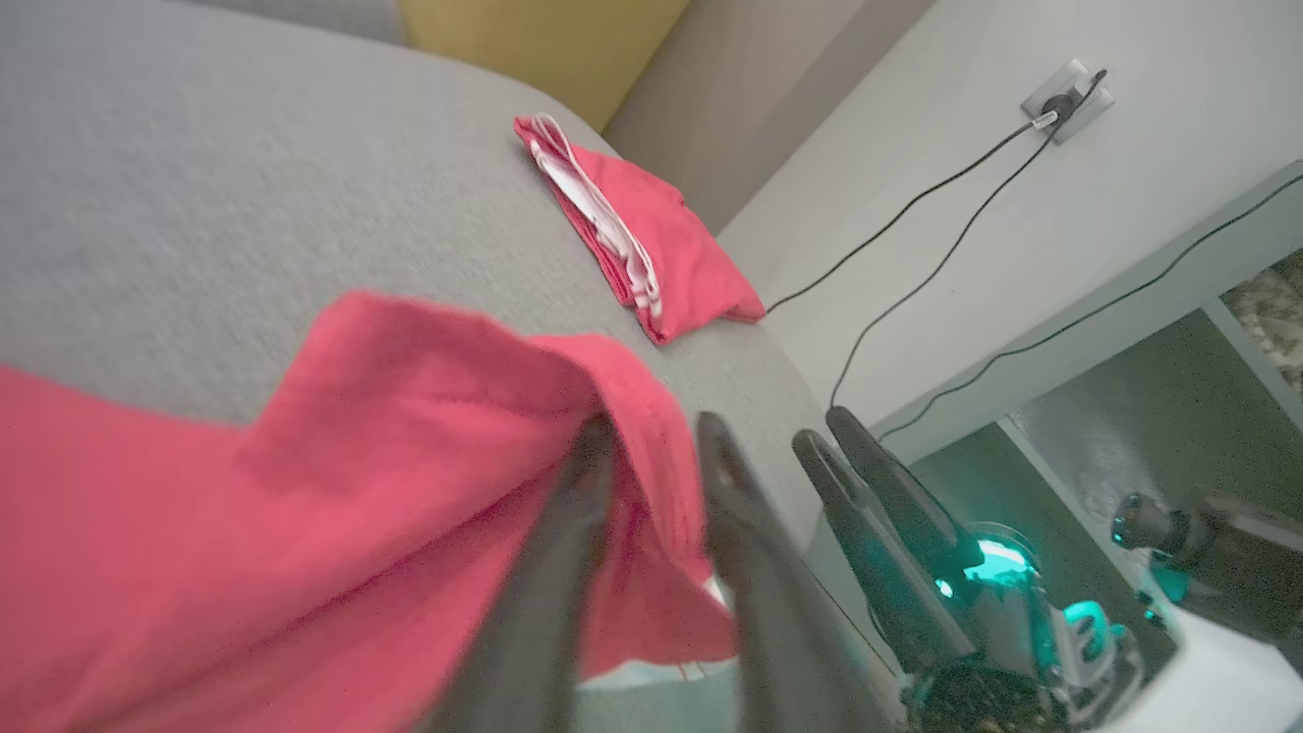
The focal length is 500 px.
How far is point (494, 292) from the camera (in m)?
0.253
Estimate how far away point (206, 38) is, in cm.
23.4
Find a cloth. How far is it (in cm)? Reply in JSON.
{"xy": [648, 276], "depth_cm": 31.0}
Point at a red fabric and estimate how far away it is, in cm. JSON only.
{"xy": [296, 556], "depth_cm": 11.9}
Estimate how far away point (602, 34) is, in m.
0.600
